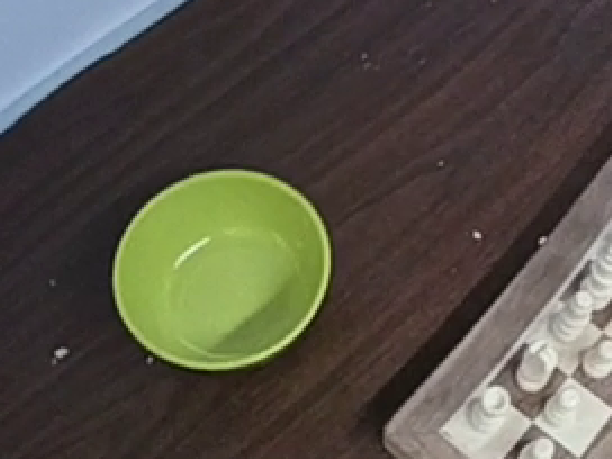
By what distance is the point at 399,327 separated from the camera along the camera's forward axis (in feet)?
1.36

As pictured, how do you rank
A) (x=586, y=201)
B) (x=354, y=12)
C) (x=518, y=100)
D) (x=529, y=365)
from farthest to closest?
(x=354, y=12)
(x=518, y=100)
(x=586, y=201)
(x=529, y=365)

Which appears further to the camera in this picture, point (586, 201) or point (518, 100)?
point (518, 100)

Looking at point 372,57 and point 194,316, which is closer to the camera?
point 194,316

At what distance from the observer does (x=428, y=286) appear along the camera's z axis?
42.4 centimetres

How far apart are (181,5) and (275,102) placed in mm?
128

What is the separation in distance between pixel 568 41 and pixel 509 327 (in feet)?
0.75

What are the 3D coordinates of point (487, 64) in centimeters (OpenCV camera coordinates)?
(12.4, -11.0, 49.6)

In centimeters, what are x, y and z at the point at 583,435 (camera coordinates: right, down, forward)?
(13.7, 10.2, 34.9)

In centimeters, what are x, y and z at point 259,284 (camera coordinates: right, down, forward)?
(-2.5, 3.1, 41.9)

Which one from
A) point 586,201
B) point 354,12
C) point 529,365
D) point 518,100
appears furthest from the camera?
point 354,12

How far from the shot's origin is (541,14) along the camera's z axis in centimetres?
51.5

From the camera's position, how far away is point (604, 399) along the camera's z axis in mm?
356

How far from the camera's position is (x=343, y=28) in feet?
1.73

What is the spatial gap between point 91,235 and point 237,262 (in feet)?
0.34

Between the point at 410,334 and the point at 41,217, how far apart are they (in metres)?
0.24

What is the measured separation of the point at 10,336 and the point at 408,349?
23.4cm

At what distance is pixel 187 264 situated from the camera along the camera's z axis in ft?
1.40

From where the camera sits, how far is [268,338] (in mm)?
402

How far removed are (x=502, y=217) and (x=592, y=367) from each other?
11.6 cm

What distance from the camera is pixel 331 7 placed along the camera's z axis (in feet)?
1.76

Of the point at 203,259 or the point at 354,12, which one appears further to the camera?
the point at 354,12

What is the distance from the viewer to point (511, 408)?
36.1 centimetres
